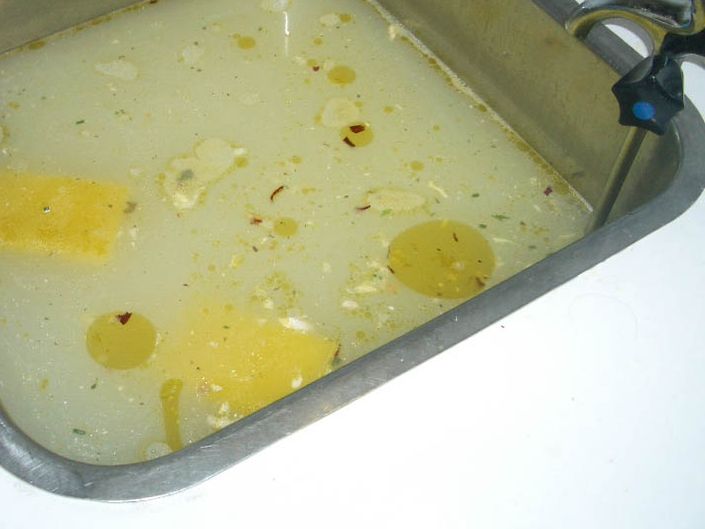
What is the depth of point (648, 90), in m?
0.556
